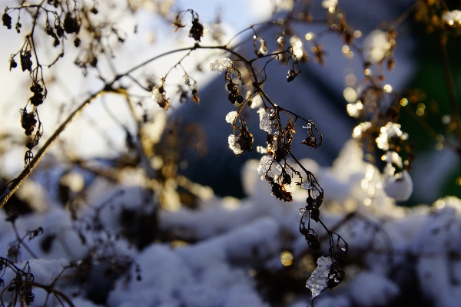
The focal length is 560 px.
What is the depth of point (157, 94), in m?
0.213
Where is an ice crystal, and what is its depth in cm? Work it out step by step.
Pixel: (320, 276)
Endpoints: (312, 297), (327, 257)
Size in pixels = √((327 - 312)² + (297 - 257)²) = 43 px
Actual size ≈ 1.5 cm
Distance = focal length × actual size / size in pixels = 560 × 1.5 / 43 = 19.5 cm
